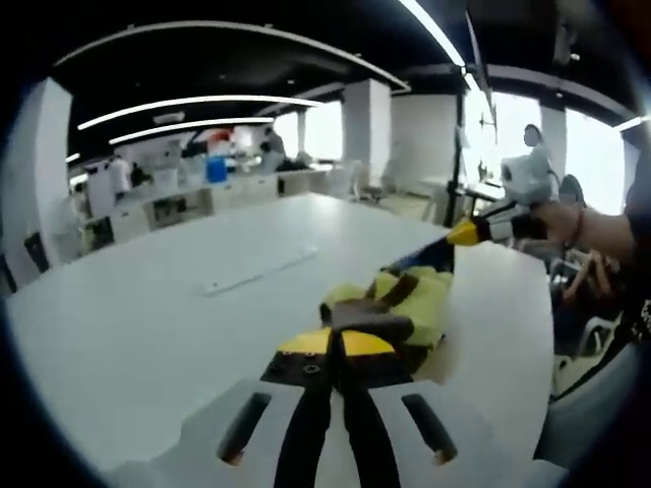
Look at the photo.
Prompt: Compare the depth of the spot at <248, 268> and the spot at <444, 163>; which is closer to the camera?
Response: the spot at <248, 268>

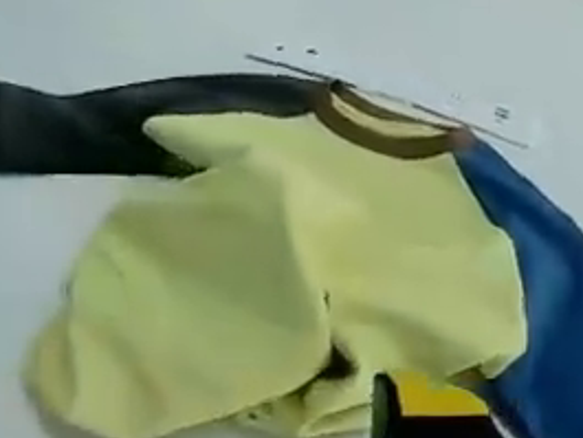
Prompt: Compare the depth of the spot at <368, 346> and the spot at <166, 80>; which is closer to the camera?
Response: the spot at <368, 346>

